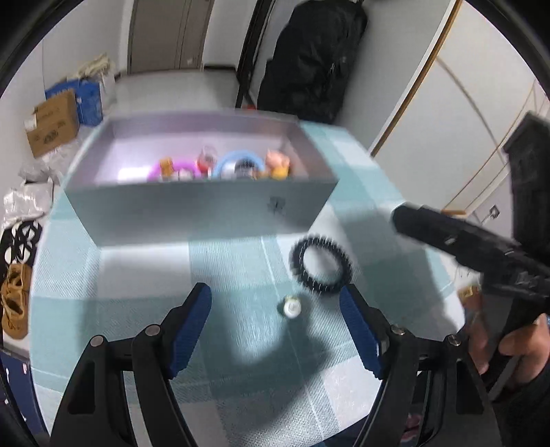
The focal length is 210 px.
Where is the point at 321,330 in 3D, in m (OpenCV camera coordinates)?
(0.034, 0.068, 0.136)

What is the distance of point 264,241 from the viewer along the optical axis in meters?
0.169

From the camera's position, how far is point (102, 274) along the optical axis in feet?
0.373

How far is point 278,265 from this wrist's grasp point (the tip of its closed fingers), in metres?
0.032

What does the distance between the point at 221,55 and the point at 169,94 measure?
0.991m

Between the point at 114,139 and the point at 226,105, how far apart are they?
4.433 ft

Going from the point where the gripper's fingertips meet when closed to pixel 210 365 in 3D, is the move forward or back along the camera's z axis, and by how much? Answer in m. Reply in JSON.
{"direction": "back", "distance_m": 0.025}

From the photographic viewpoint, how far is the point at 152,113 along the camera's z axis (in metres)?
0.139

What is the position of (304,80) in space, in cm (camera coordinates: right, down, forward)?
(6.9, -34.6, 38.3)

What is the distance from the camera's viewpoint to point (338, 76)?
1.198 feet

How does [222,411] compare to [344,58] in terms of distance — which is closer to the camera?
[222,411]

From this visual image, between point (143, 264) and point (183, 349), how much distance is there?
0.285 feet

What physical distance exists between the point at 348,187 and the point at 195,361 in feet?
0.785

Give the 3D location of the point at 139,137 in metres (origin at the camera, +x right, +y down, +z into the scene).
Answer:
(-0.124, -0.090, 0.151)

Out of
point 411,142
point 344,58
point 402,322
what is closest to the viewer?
point 402,322

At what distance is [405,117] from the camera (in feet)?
1.127

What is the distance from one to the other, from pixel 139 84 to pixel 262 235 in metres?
2.093

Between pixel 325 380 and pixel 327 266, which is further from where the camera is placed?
pixel 327 266

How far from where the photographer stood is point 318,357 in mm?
124

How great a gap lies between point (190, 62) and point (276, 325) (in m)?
2.533

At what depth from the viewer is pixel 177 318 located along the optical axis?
0.250 ft

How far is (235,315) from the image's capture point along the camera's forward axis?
0.423 ft

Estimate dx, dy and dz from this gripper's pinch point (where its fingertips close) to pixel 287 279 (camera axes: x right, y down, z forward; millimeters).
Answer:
(10, -2, 24)

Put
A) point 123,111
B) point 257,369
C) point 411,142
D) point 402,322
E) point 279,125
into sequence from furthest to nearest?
point 123,111 → point 411,142 → point 279,125 → point 402,322 → point 257,369

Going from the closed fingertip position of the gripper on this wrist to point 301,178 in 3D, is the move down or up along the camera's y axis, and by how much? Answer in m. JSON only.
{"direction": "up", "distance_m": 0.069}

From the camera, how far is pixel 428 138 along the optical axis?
0.407 metres

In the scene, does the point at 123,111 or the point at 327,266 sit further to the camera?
the point at 123,111
